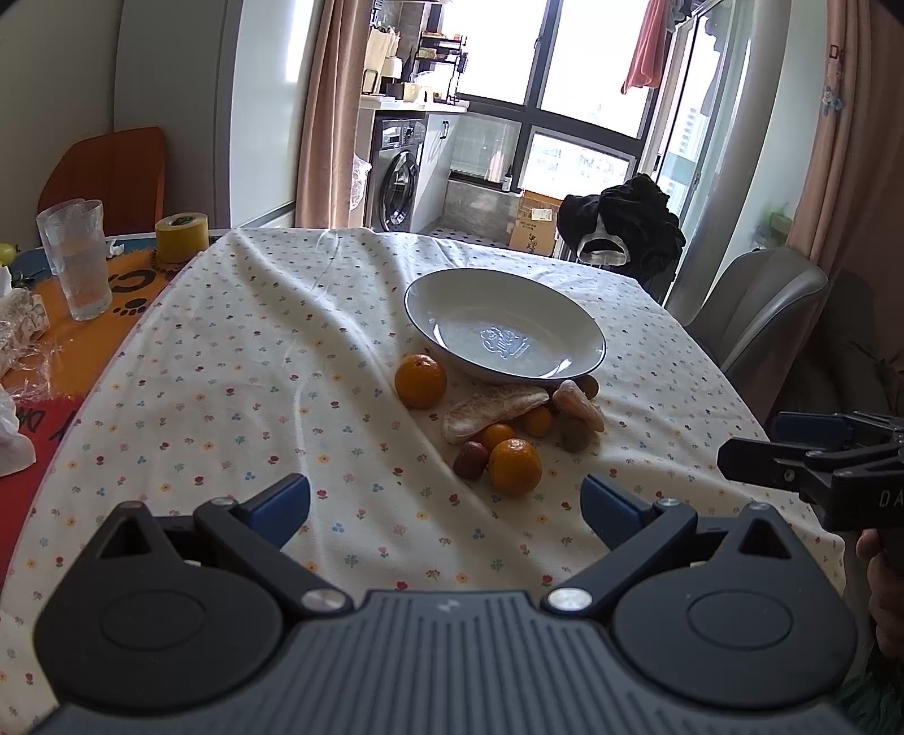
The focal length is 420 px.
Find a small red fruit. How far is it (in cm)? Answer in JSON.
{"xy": [470, 459], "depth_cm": 28.6}
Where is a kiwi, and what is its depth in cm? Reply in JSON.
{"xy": [575, 434], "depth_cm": 32.8}
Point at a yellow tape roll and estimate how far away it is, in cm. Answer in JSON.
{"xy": [182, 238], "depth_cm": 47.1}
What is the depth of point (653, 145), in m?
2.21
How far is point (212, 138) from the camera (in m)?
0.81
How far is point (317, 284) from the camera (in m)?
0.48
